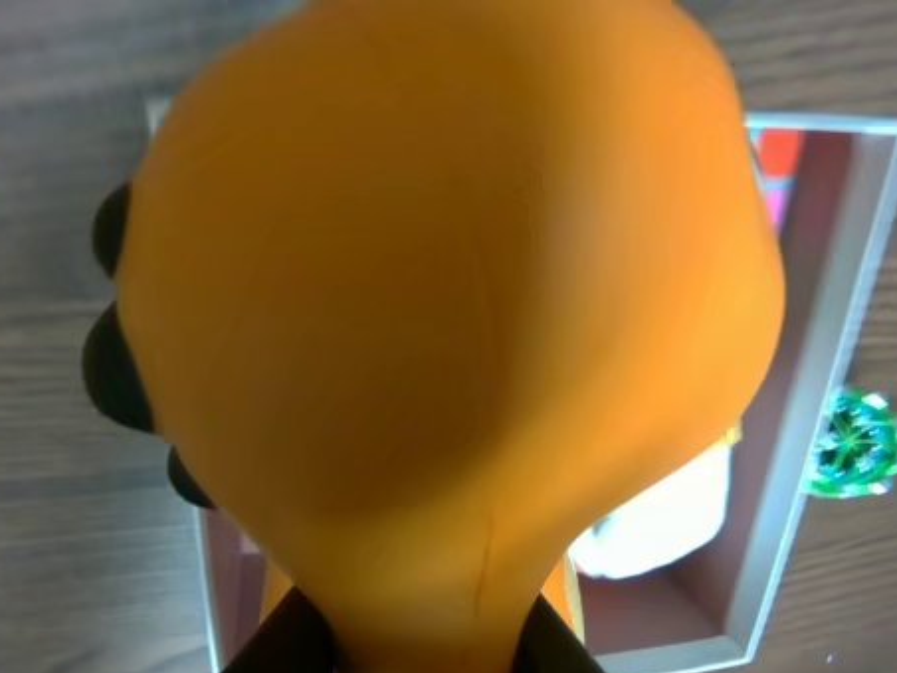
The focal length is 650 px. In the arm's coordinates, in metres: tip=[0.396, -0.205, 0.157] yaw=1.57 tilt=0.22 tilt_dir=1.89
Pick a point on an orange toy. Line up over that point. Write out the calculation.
Orange toy: pixel (442, 329)
Where the gripper would land: (328, 285)
Gap right in the image ≈ -0.002 m
Gap up in the image ≈ 0.049 m, after correcting for the viewing angle (in raw pixels, the point is below the landing spot)
Image right, in the arm's axes = (cos(yaw), sin(yaw)) = (cos(1.57), sin(1.57)) = (0.001, 1.000)
Image up, in the arm's axes = (-sin(yaw), cos(yaw)) = (-1.000, 0.001)
Move = gap right * image right + gap up * image up = -0.002 * (0.001, 1.000) + 0.049 * (-1.000, 0.001) = (-0.049, -0.002) m
Target = tip + move = (0.396, -0.205) + (-0.049, -0.002) = (0.347, -0.207) m
Length of the move = sqrt((-0.049)^2 + (-0.002)^2) = 0.049 m
Lined up already (within 0.02 m)? 0.049 >= 0.02, so no
